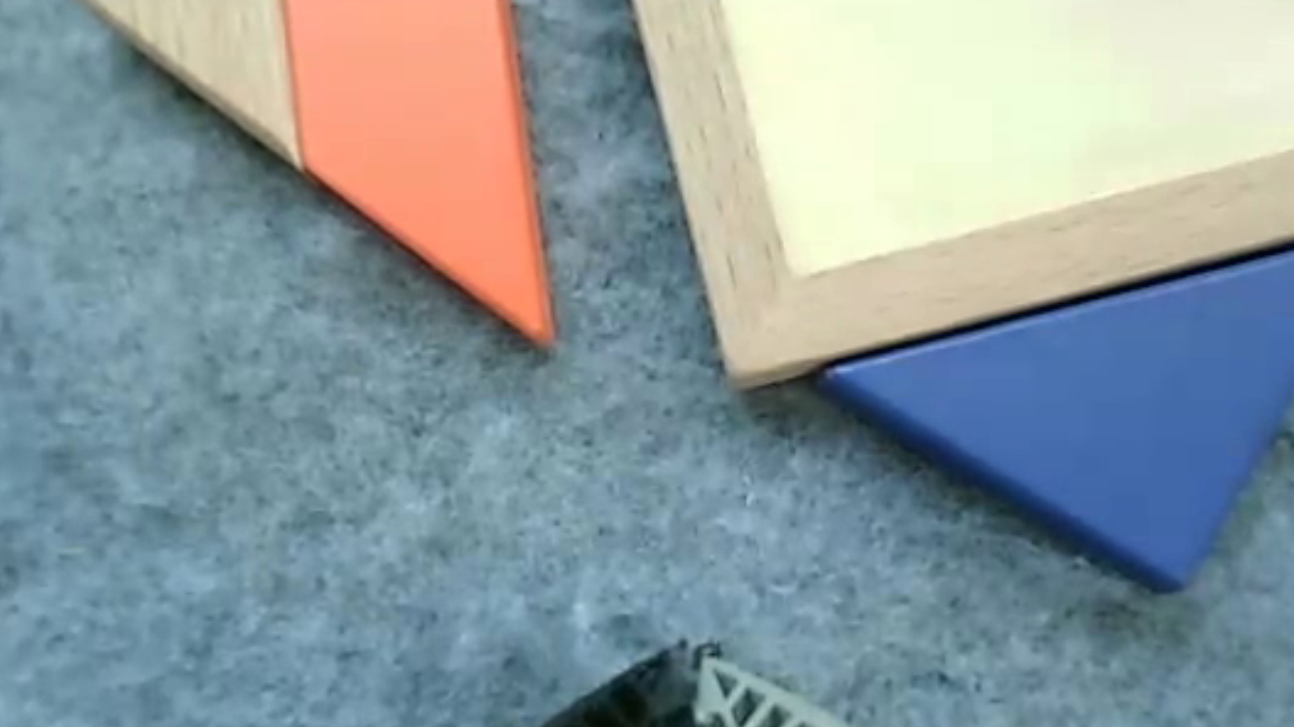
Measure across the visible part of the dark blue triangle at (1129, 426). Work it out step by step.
Real size: about 3.3 cm
Endpoints: (1097, 297), (1171, 587)
Apparent size = sqrt((1171 - 1097)^2 + (587 - 297)^2) = 299 px
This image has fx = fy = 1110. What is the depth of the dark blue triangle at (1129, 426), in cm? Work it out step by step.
Distance from the camera = focal length * real size / apparent size = 1110 * 3.3 / 299 = 12.3 cm
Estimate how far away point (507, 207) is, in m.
0.127
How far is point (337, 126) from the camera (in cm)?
12.8
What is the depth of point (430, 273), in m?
0.135
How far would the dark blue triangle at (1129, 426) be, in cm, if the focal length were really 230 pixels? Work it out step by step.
Distance from the camera = focal length * real size / apparent size = 230 * 3.3 / 299 = 2.5 cm
